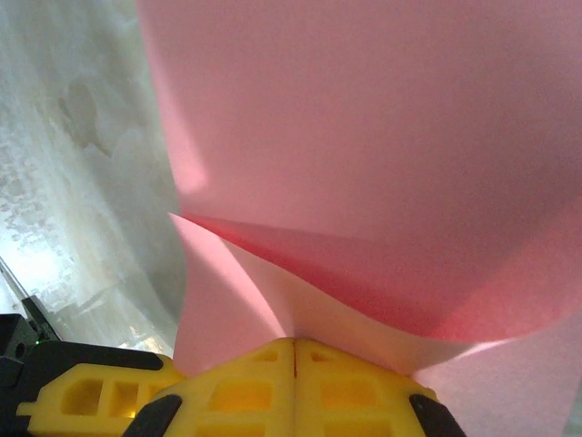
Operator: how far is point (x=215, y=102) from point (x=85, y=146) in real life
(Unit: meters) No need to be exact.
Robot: 0.10 meters or so.
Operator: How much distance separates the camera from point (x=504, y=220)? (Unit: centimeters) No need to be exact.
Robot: About 5 centimeters.
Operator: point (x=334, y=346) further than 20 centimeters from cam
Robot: No
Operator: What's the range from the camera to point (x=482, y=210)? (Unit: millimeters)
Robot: 50 millimeters or so.
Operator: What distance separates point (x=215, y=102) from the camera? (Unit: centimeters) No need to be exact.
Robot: It's 8 centimeters away.
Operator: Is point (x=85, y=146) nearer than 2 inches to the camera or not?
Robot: No
